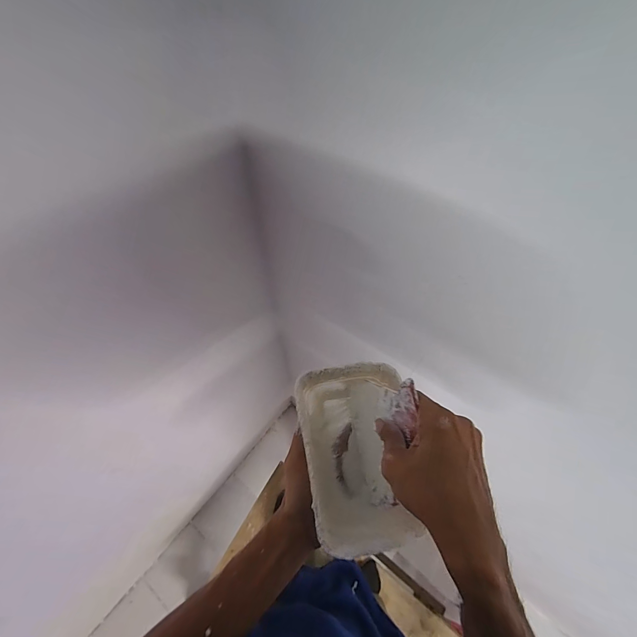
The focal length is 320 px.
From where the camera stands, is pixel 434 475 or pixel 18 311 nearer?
pixel 434 475

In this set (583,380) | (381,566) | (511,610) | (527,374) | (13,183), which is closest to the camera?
(511,610)

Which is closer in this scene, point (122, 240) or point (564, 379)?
point (122, 240)

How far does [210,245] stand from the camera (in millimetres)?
526

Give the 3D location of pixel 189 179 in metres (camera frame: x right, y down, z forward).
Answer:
(-0.172, -0.186, 0.431)

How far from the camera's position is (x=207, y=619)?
303 mm

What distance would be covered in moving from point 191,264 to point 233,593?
42.2cm

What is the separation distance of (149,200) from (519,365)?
207.1 centimetres

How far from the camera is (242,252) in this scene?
0.599 m

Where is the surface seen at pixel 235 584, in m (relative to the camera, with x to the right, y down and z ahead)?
(-0.081, 0.260, 0.316)

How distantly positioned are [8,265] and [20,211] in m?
0.046

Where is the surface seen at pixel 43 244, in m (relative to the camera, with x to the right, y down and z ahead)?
(-0.242, -0.065, 0.284)

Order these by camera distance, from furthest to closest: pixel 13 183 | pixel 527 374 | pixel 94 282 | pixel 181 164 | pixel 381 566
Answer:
pixel 527 374, pixel 381 566, pixel 181 164, pixel 94 282, pixel 13 183

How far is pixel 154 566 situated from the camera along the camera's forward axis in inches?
58.61

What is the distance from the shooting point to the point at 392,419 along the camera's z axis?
0.307 meters

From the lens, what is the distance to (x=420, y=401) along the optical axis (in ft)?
0.908

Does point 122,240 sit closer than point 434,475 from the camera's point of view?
No

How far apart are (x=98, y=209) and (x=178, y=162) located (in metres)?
0.131

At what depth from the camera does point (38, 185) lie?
260mm

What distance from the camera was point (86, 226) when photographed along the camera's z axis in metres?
0.324

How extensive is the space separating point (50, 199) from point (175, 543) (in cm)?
180.1

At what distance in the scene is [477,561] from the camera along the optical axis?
0.214 metres

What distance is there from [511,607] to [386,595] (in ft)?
3.830
